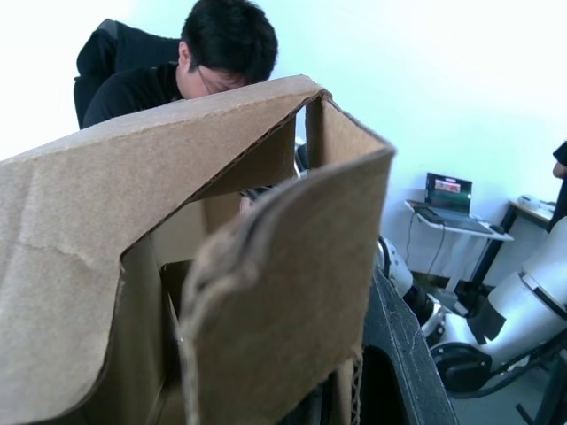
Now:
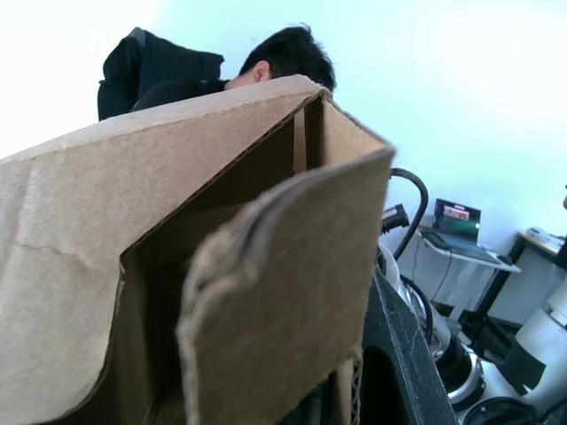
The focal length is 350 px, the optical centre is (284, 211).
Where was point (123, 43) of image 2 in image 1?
[95, 37]
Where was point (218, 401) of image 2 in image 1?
on the gripper
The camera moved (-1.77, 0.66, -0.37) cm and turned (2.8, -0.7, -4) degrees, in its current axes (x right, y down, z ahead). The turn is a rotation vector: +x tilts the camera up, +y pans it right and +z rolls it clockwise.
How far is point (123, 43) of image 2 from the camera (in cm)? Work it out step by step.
In image 1: (95, 37)
Lens distortion: small
With the camera's turn undone = (95, 37) rotated by (-2.8, 0.7, 4) degrees = (116, 47)
Shift in x = 116 − 123 = -7 px, too small to triangulate
Depth by eye ≈ 93.3 cm
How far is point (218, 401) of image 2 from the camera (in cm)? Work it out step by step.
In image 1: it moves with the camera, so can't triangulate
Depth by eye ≈ 6.4 cm
